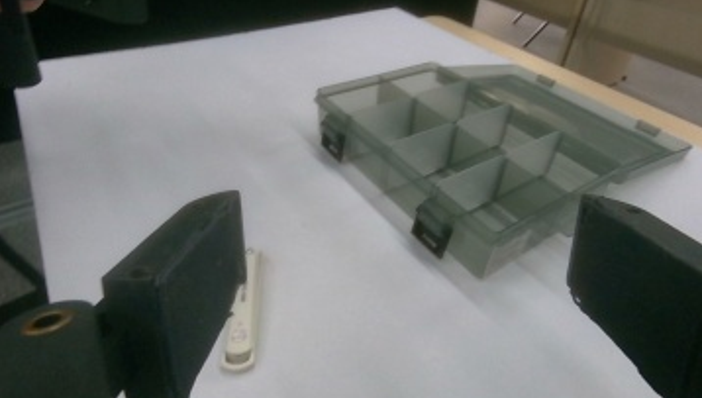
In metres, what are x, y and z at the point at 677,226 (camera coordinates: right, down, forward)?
(0.239, 0.020, 0.301)

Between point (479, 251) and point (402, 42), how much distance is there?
387mm

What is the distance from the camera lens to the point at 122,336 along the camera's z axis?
0.216ft

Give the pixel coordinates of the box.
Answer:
[473, 155]

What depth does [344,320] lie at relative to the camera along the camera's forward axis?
0.23m

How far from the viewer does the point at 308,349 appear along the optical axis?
21.8cm

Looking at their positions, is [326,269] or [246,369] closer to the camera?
[246,369]

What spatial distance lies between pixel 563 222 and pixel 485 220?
5.1 cm

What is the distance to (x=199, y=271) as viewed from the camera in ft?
0.25

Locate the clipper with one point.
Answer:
(242, 310)

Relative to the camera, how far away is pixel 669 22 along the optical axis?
133.6cm

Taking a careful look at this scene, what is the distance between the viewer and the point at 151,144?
35.2 centimetres

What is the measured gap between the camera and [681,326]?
0.07 metres

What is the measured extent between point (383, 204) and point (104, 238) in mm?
181

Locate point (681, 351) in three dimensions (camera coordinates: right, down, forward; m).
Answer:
(0.054, 0.025, 0.067)

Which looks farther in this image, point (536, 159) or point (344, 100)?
point (344, 100)

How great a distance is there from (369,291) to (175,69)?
0.35m

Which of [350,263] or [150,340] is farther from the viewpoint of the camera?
[350,263]

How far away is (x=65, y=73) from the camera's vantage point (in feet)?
1.43
